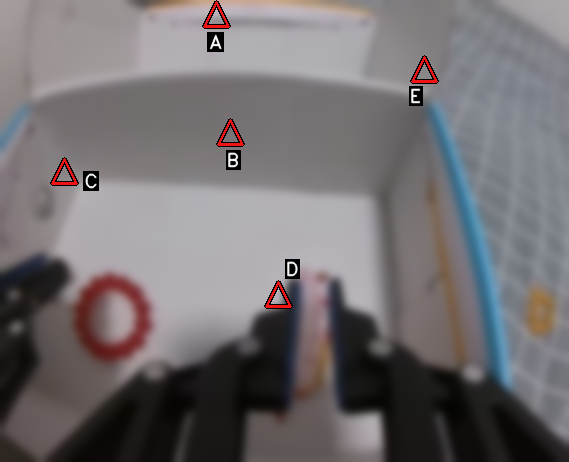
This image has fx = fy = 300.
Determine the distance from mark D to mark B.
5.1 inches.

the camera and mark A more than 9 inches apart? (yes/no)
Yes.

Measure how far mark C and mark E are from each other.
13.8 inches.

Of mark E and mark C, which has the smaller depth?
Mark E.

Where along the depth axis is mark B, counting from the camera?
8.7 inches.

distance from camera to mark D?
9.0 inches.

